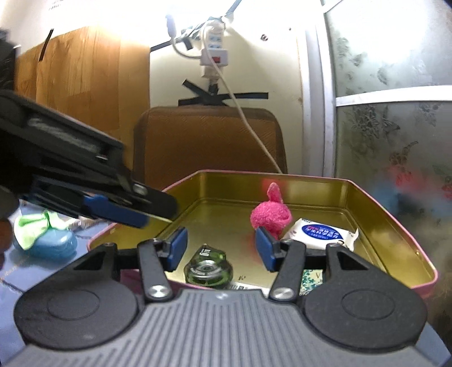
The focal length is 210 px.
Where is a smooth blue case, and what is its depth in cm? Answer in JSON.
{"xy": [52, 243], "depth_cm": 20.3}
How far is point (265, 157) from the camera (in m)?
0.462
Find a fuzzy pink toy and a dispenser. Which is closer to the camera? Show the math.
Fuzzy pink toy: pixel (270, 216), depth ≈ 26.7 cm
Dispenser: pixel (208, 268), depth ≈ 17.0 cm
Depths: 17.0 < 26.7
Closer to the camera: dispenser
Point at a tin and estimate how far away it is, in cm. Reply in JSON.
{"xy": [367, 198], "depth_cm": 25.3}
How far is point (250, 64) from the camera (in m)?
0.484
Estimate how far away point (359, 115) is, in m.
0.357
